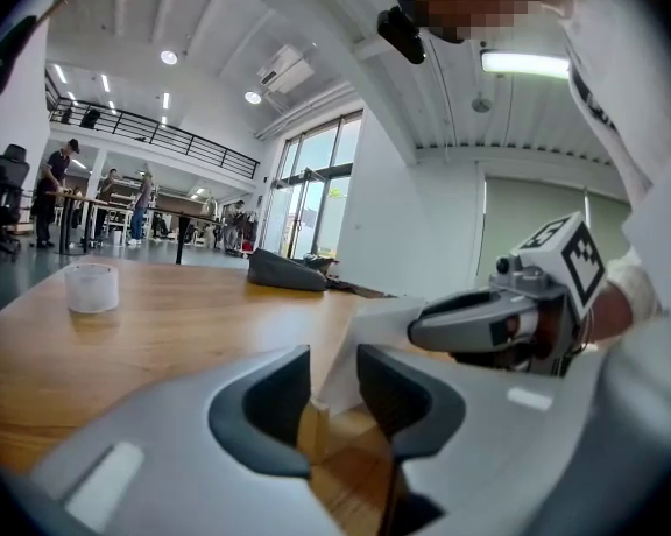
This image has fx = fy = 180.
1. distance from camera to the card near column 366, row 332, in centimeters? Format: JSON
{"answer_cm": 11.4}
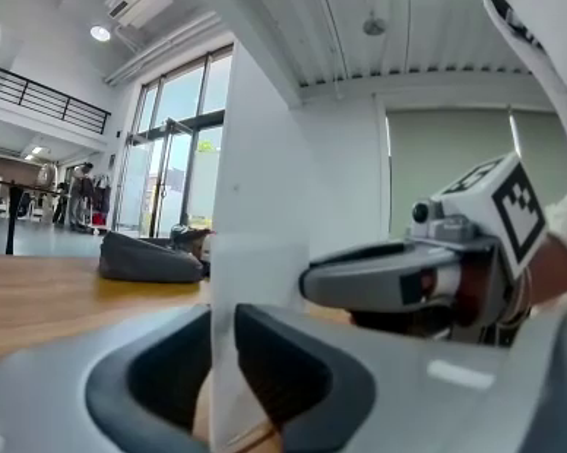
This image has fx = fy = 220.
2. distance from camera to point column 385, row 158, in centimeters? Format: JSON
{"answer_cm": 255.9}
